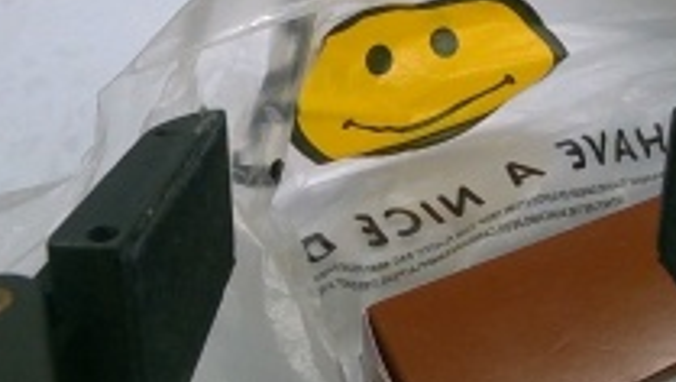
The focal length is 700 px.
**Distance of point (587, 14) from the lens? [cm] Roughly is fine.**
28cm

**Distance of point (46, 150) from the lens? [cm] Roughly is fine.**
31cm

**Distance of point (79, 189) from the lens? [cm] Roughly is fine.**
29cm

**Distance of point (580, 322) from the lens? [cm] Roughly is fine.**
19cm

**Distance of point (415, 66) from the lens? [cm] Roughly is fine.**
27cm

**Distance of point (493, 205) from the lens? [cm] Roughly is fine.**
27cm

